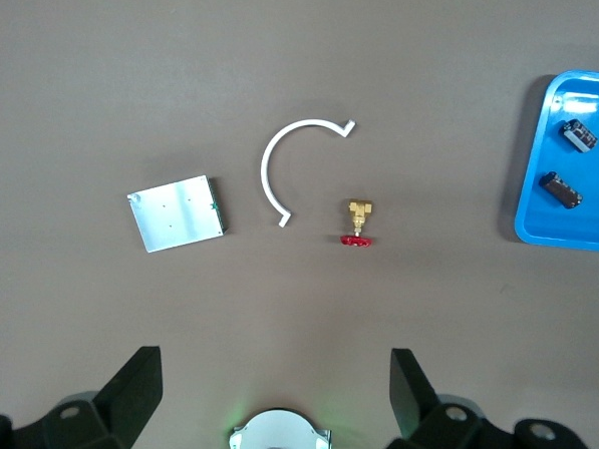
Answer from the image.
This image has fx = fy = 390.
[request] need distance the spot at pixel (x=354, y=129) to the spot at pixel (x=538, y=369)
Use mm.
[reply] Looks like 551 millimetres.
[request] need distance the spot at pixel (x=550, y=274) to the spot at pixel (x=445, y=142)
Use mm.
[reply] Looks like 297 millimetres.
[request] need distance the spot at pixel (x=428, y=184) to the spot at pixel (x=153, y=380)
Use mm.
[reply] Looks like 564 millimetres.
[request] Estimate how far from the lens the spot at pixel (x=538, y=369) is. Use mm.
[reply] Approximately 705 millimetres.
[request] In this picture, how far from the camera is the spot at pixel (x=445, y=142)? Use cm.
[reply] Estimated at 61.3 centimetres.
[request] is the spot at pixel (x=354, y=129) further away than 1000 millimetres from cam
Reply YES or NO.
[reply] NO
